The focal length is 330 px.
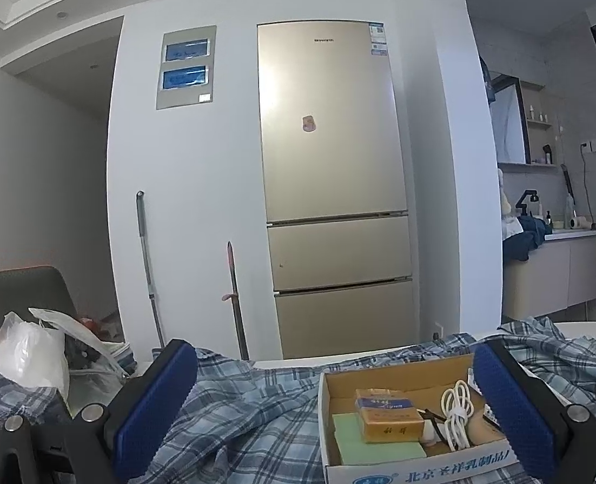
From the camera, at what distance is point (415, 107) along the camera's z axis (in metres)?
1.591

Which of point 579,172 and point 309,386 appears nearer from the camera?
point 309,386

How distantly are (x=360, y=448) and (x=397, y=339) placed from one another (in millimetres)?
1054

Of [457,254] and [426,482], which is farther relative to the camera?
[457,254]

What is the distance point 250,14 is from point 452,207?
1.579 m

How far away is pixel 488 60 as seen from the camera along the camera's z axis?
167.3 centimetres

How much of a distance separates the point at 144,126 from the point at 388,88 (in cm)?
130.2

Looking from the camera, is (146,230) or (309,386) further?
(146,230)

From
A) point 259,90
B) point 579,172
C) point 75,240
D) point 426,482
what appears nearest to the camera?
point 426,482

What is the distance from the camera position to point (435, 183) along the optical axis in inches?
58.04

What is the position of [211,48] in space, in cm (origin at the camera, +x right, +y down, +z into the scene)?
(-52.3, -109.8, 163.2)

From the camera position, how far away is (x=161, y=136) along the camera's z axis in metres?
1.652

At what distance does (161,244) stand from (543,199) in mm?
2337

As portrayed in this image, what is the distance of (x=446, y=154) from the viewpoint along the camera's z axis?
133.3 cm

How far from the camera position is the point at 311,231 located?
119.6cm

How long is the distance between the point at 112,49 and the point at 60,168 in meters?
1.315

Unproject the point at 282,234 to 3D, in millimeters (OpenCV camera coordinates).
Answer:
(-55, -28, 1193)

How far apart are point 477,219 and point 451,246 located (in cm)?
17.4

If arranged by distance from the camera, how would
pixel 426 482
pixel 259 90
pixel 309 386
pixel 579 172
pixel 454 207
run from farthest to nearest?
pixel 579 172
pixel 454 207
pixel 259 90
pixel 309 386
pixel 426 482

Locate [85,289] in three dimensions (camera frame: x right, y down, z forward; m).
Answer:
(-2.220, 0.478, 2.908)

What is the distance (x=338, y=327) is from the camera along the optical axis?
3.983 ft

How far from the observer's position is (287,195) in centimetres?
118.6

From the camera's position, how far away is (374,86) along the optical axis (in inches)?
46.46
